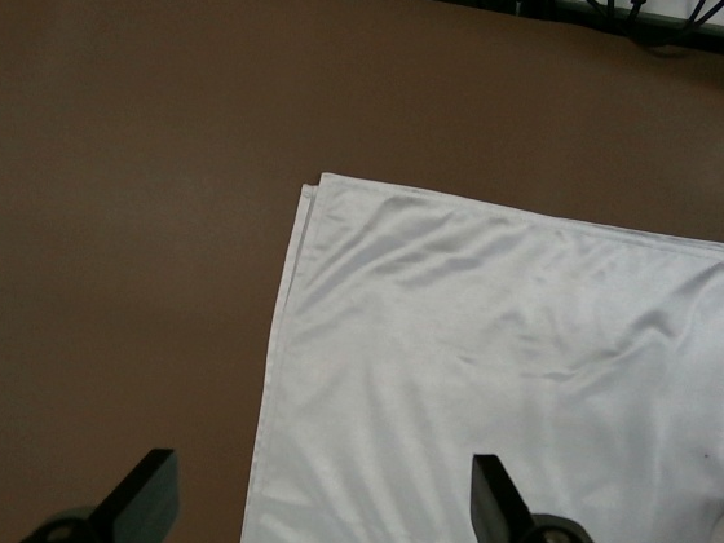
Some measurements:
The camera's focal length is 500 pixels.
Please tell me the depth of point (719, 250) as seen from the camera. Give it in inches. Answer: around 19.0 inches
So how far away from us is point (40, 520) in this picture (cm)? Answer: around 52.0 centimeters
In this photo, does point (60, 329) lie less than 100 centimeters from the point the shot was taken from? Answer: yes
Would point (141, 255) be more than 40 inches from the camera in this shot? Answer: no
